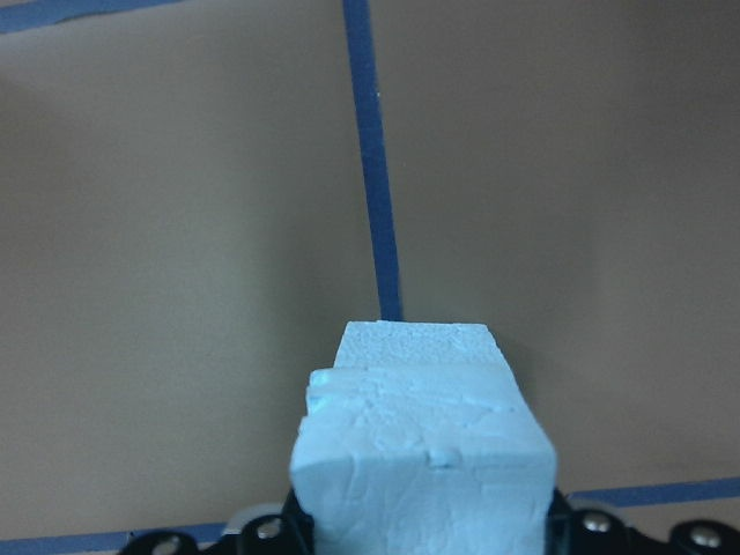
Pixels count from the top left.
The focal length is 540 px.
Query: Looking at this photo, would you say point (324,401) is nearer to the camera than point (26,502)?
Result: Yes
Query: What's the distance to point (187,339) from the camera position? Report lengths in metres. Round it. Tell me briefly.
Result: By my estimate, point (187,339) is 0.24 m from the camera.
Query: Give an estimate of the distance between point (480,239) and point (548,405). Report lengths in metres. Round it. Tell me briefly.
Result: The Euclidean distance from point (480,239) to point (548,405) measures 0.08 m.
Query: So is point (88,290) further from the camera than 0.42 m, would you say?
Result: No
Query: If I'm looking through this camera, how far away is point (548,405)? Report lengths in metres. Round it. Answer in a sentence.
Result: Seen from the camera, point (548,405) lies at a depth of 0.23 m.
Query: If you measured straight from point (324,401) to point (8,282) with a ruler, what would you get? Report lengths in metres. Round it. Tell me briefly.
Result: The distance of point (324,401) from point (8,282) is about 0.18 m.
